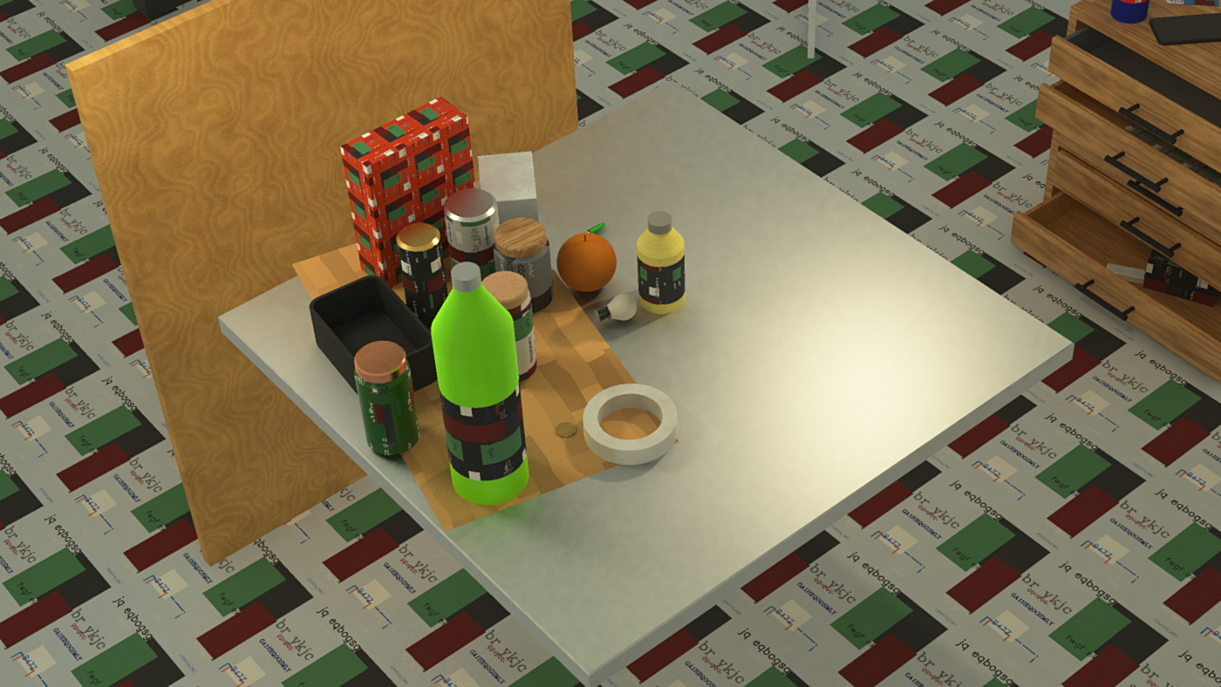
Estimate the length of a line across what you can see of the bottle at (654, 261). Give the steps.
Physical size ≈ 5.6 cm
Edge pixels: (638, 262), (684, 261)
Size in the image = sqrt((684 - 638)^2 + (262 - 261)^2) = 46 px
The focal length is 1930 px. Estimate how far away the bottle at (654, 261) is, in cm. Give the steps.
Depth = focal length * physical size / size in the image = 1930 * 5.6 / 46 = 235.0 cm
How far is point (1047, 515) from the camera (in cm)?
305.8
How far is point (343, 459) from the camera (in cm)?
312.5
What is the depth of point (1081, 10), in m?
3.27
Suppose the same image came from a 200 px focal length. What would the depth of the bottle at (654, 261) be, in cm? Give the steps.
Depth = focal length * physical size / size in the image = 200 * 5.6 / 46 = 24.3 cm
